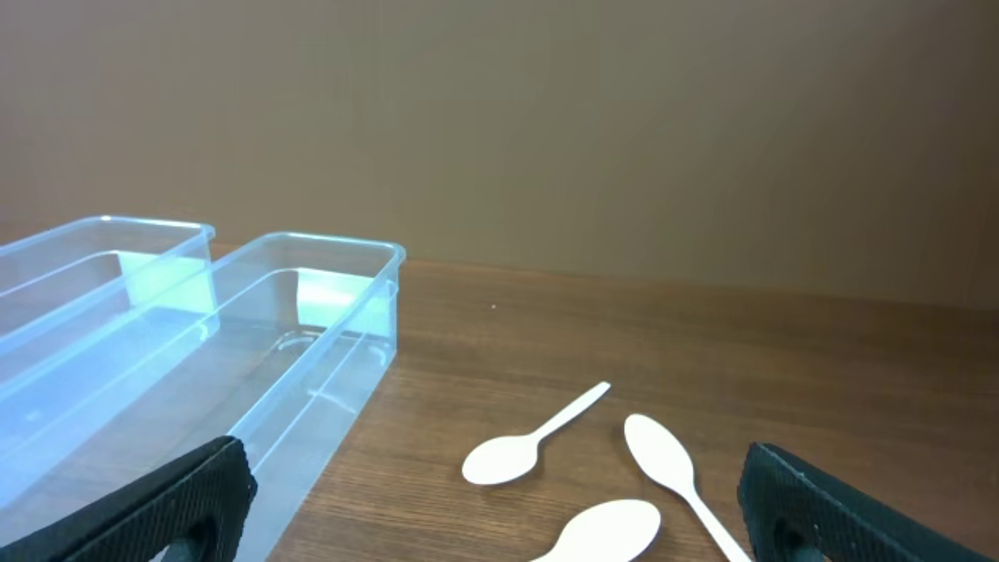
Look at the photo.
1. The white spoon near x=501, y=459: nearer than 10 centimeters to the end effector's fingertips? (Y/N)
N
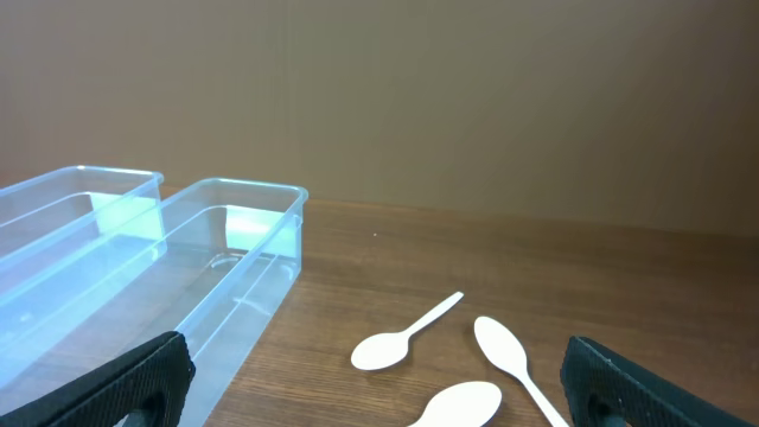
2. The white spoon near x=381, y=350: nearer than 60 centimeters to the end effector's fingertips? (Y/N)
Y
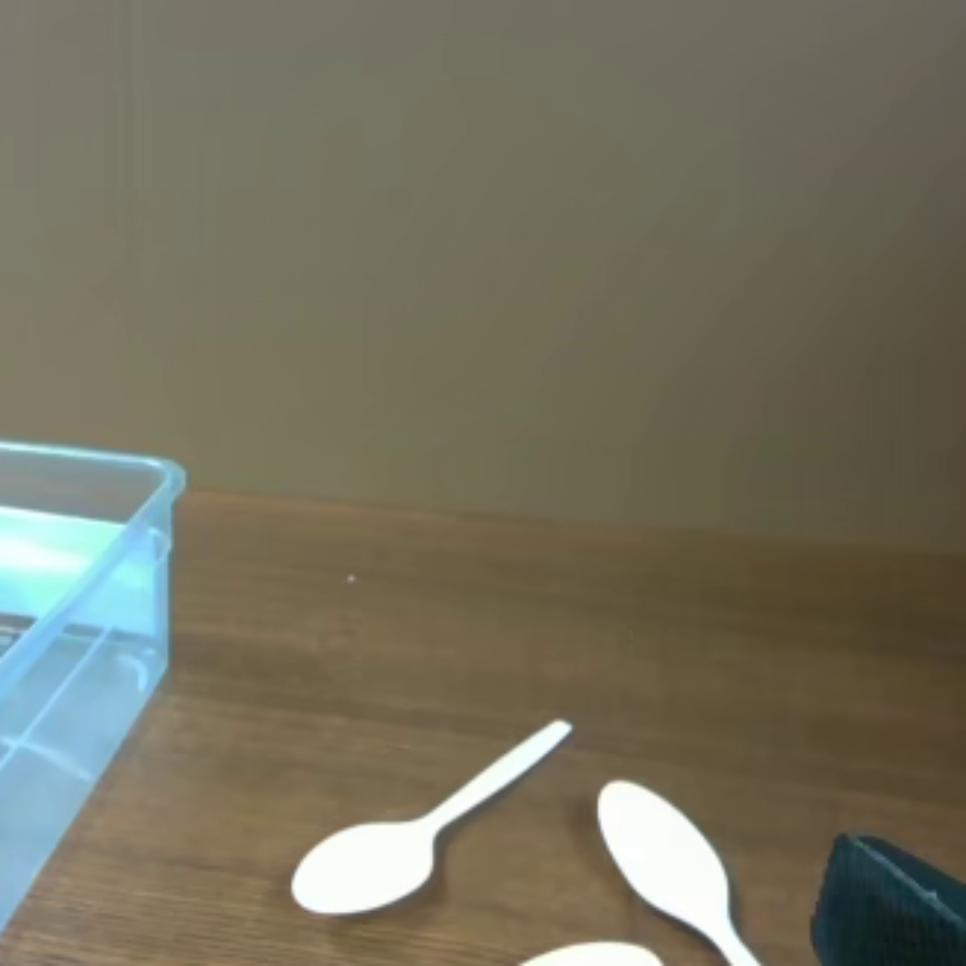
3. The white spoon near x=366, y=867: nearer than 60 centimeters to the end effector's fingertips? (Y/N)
Y
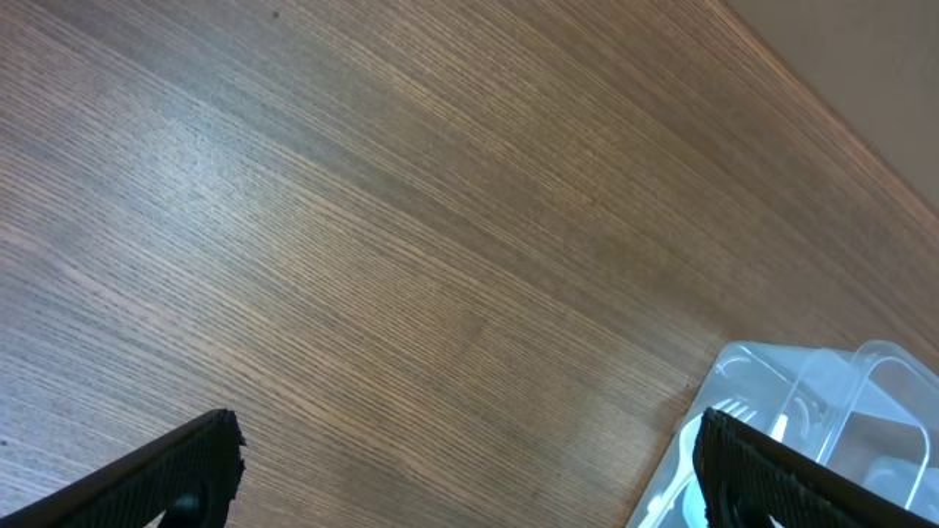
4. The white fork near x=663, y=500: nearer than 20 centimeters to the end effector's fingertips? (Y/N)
N
